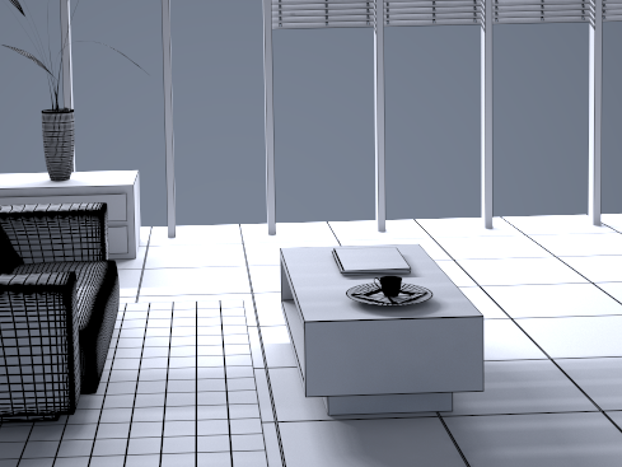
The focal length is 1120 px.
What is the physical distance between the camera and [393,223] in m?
7.73

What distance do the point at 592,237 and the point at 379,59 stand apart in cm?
174

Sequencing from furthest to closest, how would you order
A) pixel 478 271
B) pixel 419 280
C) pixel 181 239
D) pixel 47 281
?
pixel 181 239 > pixel 478 271 > pixel 419 280 > pixel 47 281

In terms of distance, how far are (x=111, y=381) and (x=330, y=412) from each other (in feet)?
3.14

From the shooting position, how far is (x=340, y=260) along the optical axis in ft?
16.1

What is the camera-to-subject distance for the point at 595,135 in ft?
24.6

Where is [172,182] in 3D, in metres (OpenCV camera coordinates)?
(-0.90, -0.33, 7.27)

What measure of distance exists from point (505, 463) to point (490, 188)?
3.80 meters

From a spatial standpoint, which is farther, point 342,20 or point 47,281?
point 342,20

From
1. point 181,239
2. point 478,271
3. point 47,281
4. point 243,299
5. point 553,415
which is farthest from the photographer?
point 181,239

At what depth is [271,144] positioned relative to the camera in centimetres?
728

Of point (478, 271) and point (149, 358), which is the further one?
point (478, 271)

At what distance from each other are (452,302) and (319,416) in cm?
66

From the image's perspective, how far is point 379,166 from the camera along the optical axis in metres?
7.38

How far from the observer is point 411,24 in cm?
732

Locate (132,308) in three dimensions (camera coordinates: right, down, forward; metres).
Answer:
(-0.90, 0.38, 5.69)

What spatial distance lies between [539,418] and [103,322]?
5.64ft

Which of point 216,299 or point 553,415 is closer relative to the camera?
point 553,415

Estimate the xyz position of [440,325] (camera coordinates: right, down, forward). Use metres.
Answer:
(0.46, 0.32, 4.15)

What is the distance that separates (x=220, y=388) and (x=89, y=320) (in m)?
0.59

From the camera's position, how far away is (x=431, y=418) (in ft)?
14.0

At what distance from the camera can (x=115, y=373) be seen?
15.5 ft

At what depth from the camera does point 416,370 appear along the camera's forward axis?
418 centimetres
